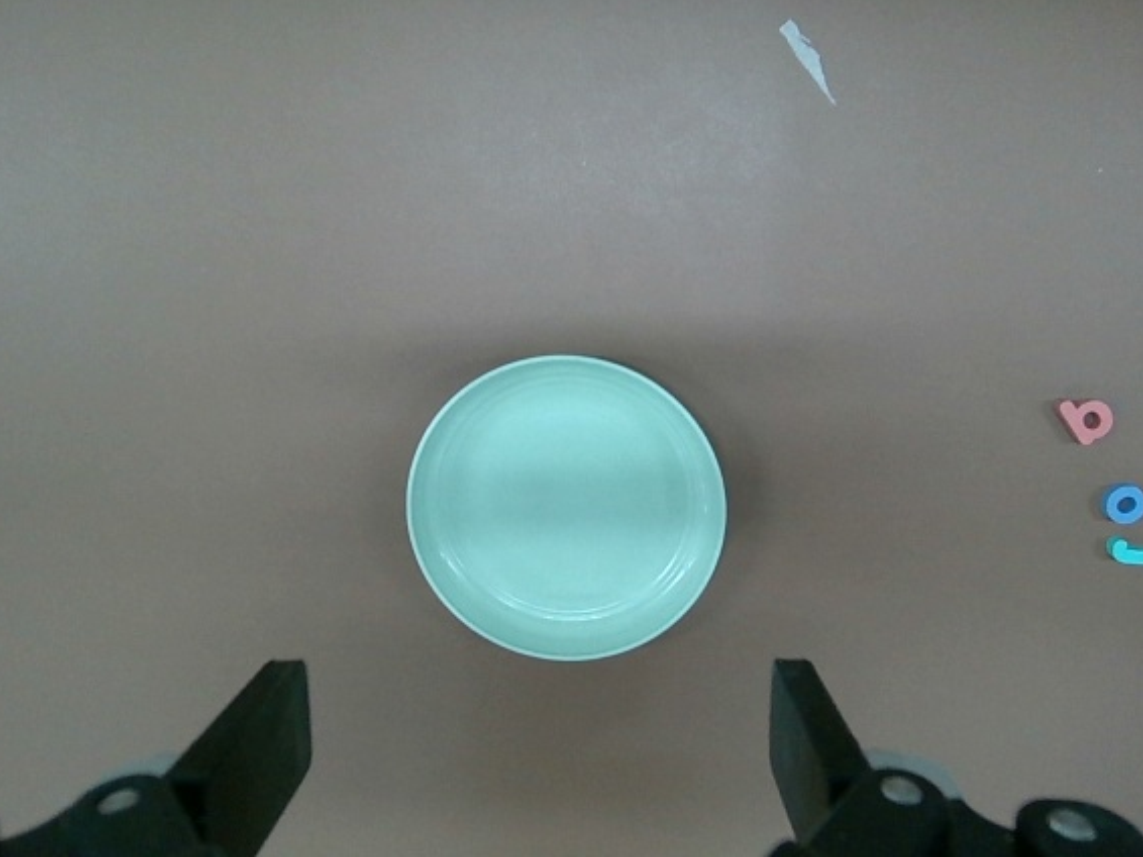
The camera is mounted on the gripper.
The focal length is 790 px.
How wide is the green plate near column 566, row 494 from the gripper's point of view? roughly 20.0cm
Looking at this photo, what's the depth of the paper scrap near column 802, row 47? 45.4cm, roughly.
